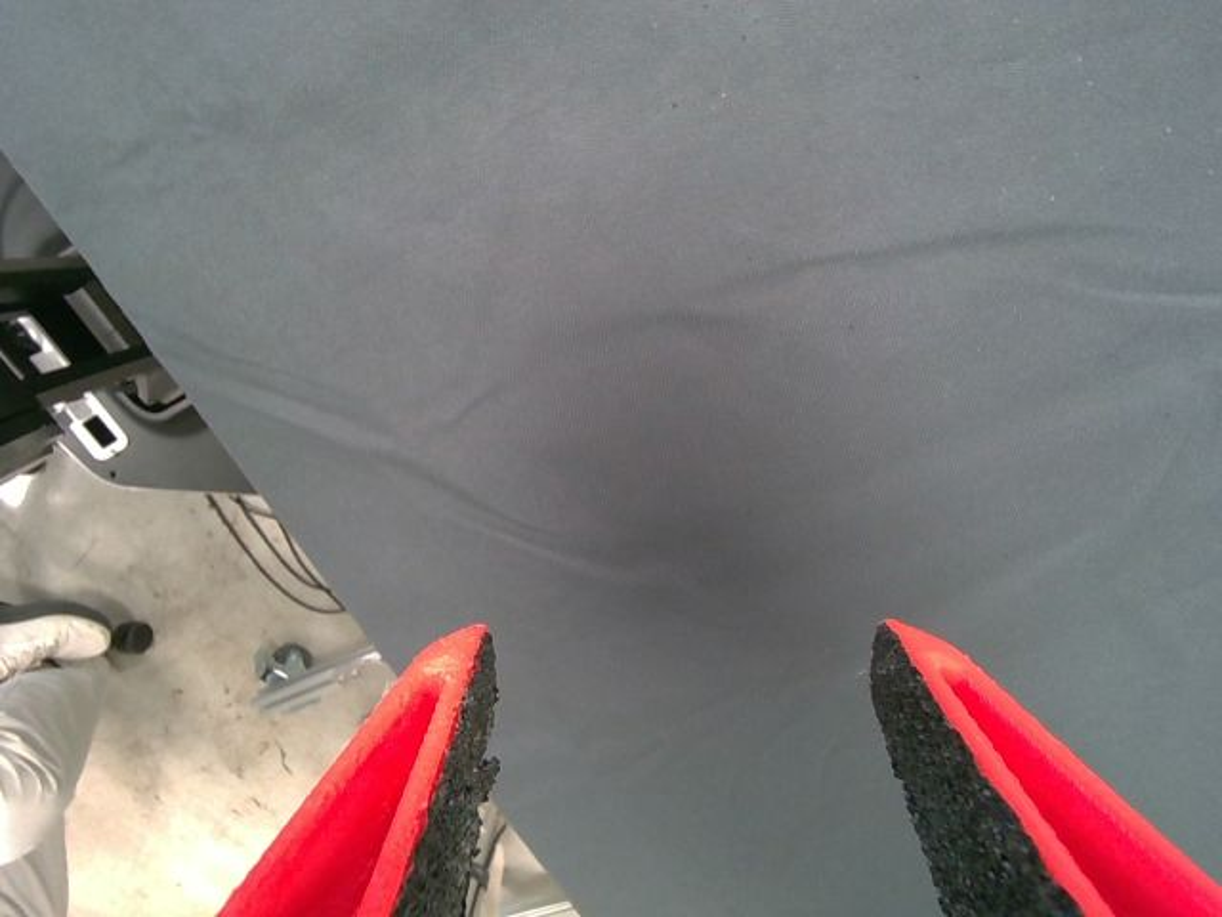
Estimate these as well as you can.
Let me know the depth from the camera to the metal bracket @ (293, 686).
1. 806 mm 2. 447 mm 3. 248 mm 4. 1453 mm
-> 4
